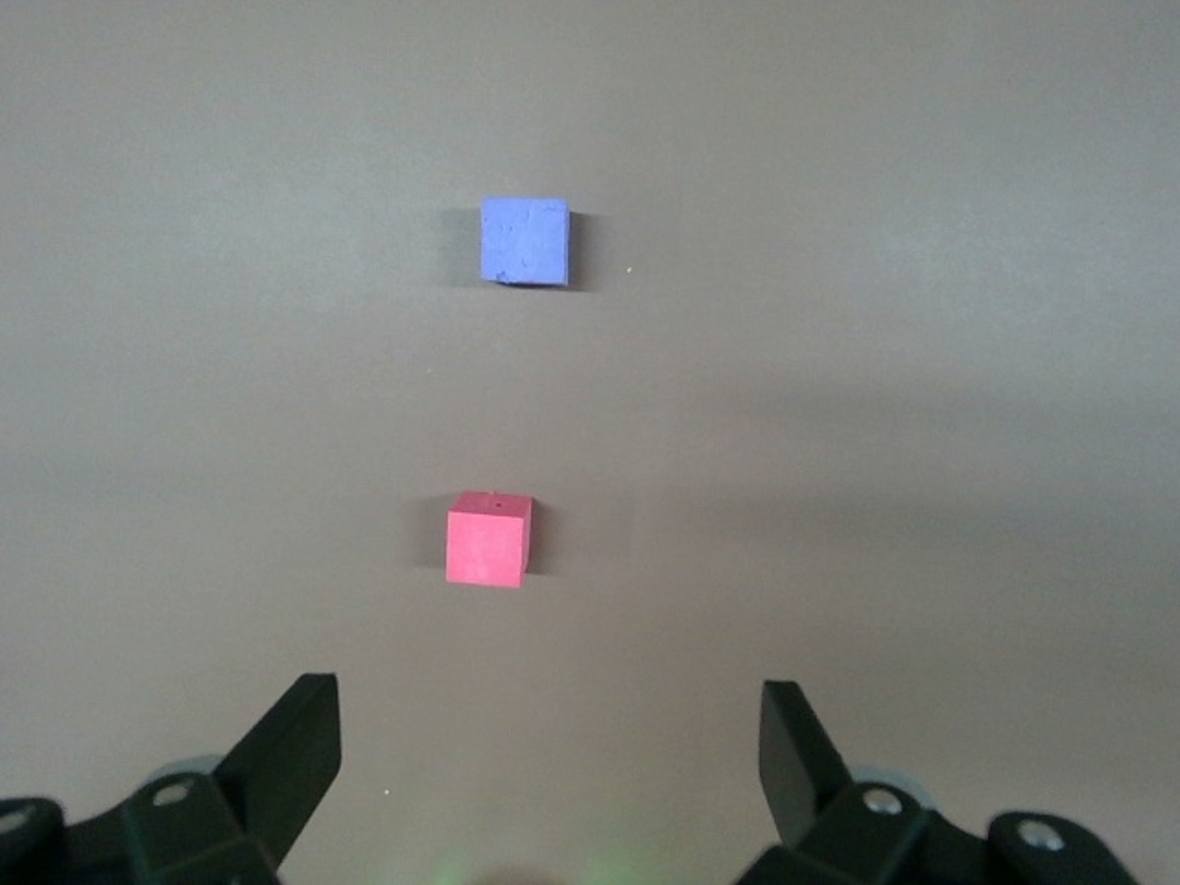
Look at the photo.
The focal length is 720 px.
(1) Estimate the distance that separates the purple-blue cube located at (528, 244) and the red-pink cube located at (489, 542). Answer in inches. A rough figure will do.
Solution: 9 inches
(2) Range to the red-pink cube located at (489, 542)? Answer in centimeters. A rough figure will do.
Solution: 57 centimeters
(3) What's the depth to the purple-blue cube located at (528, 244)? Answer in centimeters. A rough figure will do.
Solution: 52 centimeters
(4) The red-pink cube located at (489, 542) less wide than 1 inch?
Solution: no
